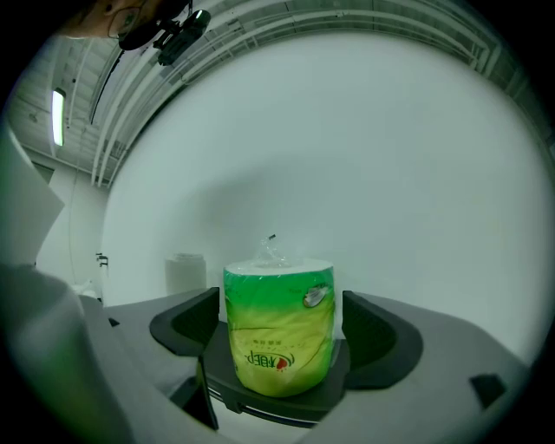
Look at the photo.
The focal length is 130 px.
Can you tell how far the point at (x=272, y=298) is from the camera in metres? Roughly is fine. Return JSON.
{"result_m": 0.07}
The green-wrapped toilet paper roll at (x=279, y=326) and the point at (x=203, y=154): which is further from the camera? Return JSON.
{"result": "point at (x=203, y=154)"}
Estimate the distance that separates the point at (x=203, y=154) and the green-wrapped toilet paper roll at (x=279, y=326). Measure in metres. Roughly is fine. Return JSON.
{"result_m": 0.34}
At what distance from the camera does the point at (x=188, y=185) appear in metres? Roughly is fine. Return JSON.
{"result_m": 0.25}
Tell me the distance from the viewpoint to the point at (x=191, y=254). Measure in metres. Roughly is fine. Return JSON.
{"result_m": 0.21}
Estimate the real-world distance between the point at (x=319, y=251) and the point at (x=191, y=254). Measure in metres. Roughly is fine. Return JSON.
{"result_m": 0.21}
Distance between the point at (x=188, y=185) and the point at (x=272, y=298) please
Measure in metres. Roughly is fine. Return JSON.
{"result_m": 0.30}
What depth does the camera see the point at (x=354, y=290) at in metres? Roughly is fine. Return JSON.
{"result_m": 0.12}
